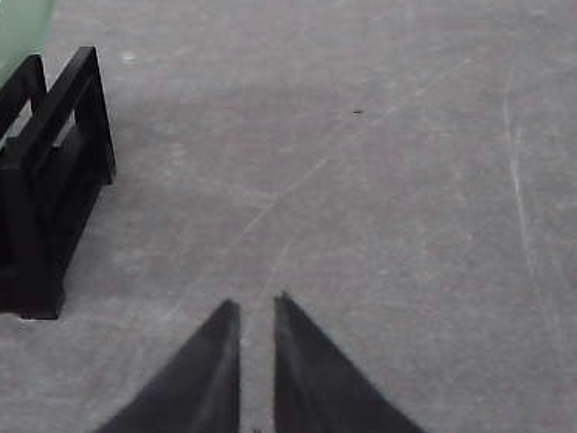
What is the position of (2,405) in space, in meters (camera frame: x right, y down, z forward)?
(-0.107, 0.071, 0.267)

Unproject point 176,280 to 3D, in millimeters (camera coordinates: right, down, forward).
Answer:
(-52, 29, 323)

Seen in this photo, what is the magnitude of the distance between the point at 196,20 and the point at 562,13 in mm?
312

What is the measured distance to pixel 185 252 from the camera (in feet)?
1.116

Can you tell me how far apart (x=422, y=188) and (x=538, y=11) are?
30.4cm

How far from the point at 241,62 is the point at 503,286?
28.2cm

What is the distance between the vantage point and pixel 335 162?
405 millimetres

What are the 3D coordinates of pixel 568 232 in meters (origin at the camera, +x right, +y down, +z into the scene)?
(0.136, 0.007, 0.352)

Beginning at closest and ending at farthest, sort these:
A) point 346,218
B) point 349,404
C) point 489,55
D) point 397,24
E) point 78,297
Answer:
point 349,404, point 78,297, point 346,218, point 489,55, point 397,24

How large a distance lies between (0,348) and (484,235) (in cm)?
22.7

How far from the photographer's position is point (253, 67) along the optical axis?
1.695 ft

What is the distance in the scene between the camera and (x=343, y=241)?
0.347 meters

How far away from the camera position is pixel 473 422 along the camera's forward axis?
0.860 feet

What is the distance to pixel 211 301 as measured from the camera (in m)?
0.311

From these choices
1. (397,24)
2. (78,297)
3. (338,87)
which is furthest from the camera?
(397,24)

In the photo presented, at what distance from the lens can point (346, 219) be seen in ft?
1.186

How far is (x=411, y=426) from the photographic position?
0.086m

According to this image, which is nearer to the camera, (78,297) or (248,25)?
(78,297)

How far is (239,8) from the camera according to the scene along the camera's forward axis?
0.619 m

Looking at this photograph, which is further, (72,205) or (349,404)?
(72,205)

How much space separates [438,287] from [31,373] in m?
0.175

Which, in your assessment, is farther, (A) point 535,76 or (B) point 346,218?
(A) point 535,76

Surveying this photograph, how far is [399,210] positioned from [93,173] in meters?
0.163
